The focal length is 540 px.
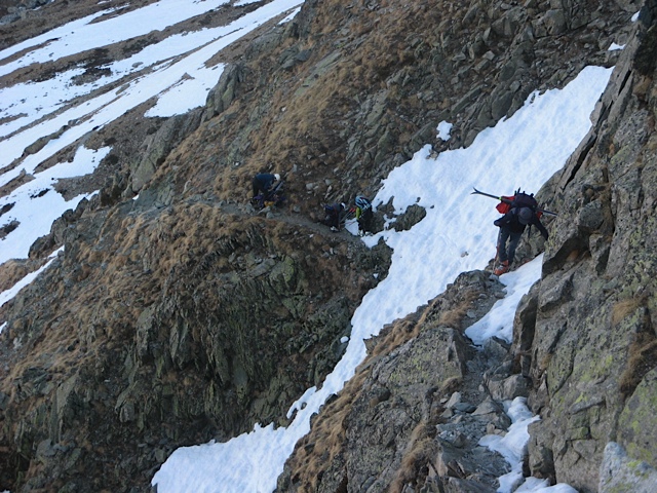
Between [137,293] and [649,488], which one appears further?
[137,293]

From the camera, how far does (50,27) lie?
78500 millimetres

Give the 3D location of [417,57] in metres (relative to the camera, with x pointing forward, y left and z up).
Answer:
(23.98, -3.95, 8.42)

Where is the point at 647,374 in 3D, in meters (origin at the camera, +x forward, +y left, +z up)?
(6.49, -3.84, -1.54)

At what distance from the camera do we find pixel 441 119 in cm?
2214

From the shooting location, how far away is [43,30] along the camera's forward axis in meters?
78.2

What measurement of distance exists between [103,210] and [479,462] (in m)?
27.2

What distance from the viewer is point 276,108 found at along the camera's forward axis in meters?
27.0

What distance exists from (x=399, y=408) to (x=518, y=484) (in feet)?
12.4

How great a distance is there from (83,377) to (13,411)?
3297 millimetres

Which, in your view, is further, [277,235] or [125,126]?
[125,126]

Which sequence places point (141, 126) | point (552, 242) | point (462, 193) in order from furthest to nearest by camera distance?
point (141, 126) > point (462, 193) > point (552, 242)

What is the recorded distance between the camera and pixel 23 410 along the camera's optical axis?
19.9 metres

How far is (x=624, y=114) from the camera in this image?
34.9ft

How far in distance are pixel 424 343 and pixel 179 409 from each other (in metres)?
11.0

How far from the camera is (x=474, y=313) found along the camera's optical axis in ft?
41.0

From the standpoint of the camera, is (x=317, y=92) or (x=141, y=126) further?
(x=141, y=126)

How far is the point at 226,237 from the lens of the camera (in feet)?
67.8

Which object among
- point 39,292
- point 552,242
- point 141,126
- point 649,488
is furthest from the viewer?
point 141,126

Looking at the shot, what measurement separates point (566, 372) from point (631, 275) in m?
1.73

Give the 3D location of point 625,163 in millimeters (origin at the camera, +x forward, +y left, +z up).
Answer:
(9508, -5240, 1457)

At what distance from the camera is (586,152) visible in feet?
40.4

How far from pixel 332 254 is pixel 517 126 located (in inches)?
330
